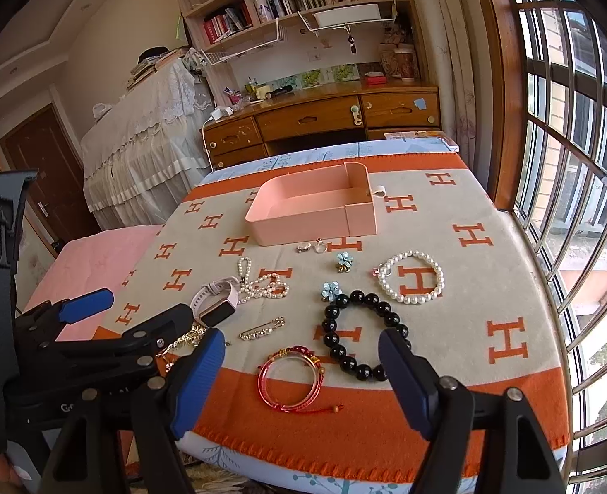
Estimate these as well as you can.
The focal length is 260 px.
Query: Point 496,290 is it farther from camera than point 293,200?
Result: no
Query: Estimate the camera's range to point 187,434. (Unit: cm)
Result: 17.9 cm
Query: Could you estimate how far point 492,386 is from the camera (cm)?
Result: 14.6 cm
